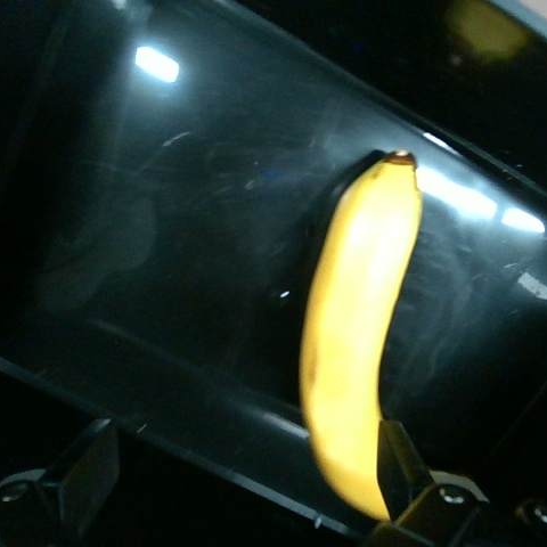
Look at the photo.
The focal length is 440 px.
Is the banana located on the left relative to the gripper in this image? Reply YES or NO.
NO
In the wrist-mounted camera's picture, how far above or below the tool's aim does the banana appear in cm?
Up: 4.2 cm
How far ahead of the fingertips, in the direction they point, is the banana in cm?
2.7 cm
